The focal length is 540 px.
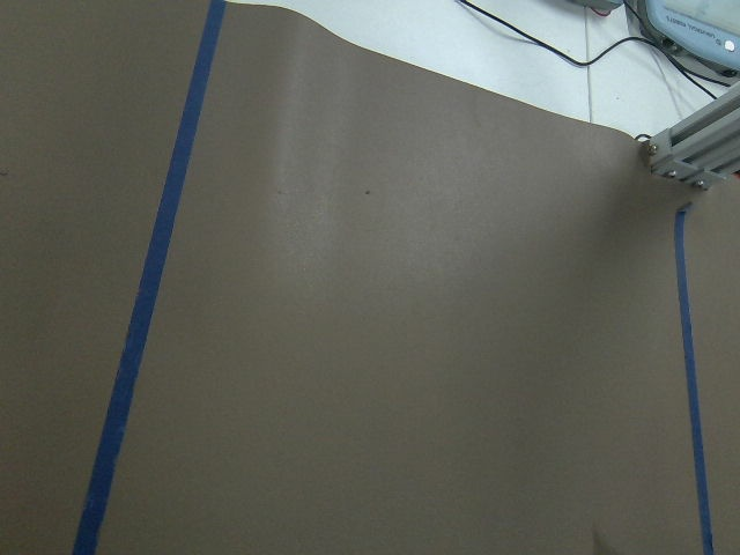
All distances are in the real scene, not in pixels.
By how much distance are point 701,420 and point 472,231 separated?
227mm

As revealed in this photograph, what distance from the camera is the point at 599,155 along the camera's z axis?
1.471 ft

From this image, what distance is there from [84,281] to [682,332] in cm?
42.4

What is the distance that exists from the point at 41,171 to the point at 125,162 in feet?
0.143

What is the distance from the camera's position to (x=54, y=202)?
293 millimetres

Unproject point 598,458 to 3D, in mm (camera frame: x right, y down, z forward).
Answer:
(154, 120, 363)

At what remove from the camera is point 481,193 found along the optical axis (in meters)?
0.396

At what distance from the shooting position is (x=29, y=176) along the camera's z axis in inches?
11.51

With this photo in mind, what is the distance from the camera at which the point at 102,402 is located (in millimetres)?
273

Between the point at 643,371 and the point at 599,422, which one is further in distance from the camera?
the point at 643,371

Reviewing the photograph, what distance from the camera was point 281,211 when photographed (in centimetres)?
33.7

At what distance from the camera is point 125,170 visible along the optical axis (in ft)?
1.022

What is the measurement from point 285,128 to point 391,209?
0.290ft

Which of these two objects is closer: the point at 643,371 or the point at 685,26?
the point at 643,371

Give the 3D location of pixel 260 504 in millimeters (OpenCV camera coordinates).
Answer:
(-58, 119, 285)

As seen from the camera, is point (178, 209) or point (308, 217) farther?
point (308, 217)

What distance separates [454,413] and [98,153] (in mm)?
263

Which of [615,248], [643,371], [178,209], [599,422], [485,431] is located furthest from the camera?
[615,248]

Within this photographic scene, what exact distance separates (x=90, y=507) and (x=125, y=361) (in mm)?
71

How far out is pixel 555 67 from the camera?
24.38 inches

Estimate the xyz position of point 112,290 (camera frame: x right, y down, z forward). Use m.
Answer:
(-0.139, 0.005, 0.290)

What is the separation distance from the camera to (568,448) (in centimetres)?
35.8

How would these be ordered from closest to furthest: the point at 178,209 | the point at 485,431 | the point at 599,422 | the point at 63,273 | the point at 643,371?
the point at 63,273
the point at 178,209
the point at 485,431
the point at 599,422
the point at 643,371
